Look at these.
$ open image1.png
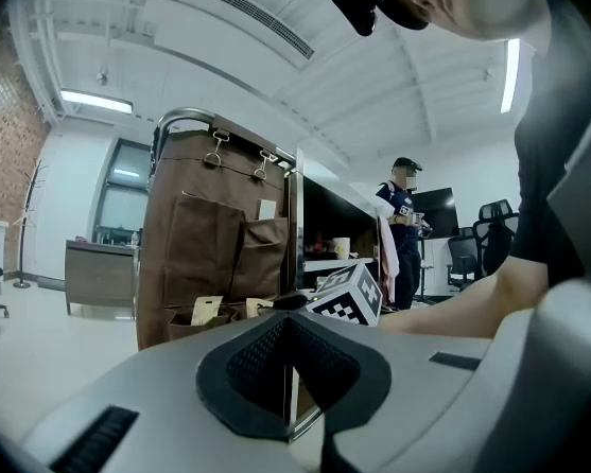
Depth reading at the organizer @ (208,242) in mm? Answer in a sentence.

The distance between the lens and the organizer @ (208,242) is 237 millimeters.

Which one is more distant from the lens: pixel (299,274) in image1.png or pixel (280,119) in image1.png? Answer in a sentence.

For pixel (299,274) in image1.png versus pixel (280,119) in image1.png, the deeper object is pixel (280,119) in image1.png.

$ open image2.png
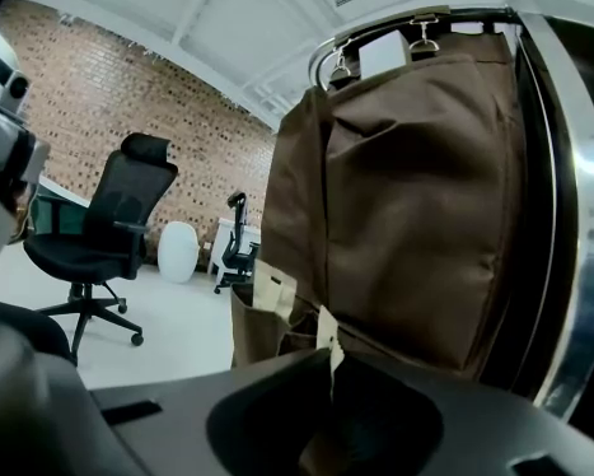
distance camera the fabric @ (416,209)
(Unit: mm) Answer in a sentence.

In camera coordinates, the fabric @ (416,209) has a depth of 87 millimeters.

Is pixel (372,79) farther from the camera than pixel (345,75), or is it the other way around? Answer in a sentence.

Between pixel (372,79) and pixel (345,75), the object deeper in the scene is pixel (345,75).

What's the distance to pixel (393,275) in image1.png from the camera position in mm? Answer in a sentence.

Pixel (393,275) in image1.png is at a depth of 1039 millimeters.

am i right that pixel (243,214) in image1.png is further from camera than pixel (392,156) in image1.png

Nope.

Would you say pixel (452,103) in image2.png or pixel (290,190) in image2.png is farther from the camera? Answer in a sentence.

In terms of distance to the camera, between pixel (452,103) in image2.png and pixel (290,190) in image2.png the larger belongs to pixel (290,190) in image2.png.

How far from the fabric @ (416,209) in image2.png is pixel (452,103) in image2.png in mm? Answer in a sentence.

From pixel (452,103) in image2.png to the fabric @ (416,209) in image2.png it is 57 millimeters.

